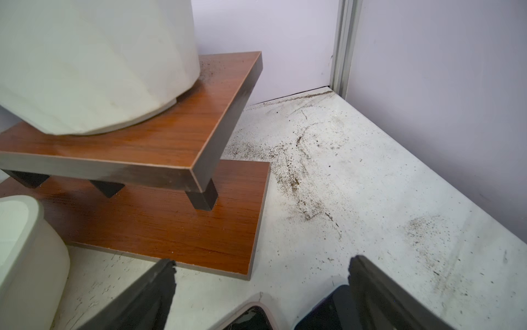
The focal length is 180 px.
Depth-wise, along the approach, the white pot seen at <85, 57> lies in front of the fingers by 0.023m.
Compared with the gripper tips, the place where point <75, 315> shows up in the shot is lower.
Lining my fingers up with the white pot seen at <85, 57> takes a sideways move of 0.073m to the left.
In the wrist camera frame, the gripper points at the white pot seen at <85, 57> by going up.
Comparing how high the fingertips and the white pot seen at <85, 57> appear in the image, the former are lower.
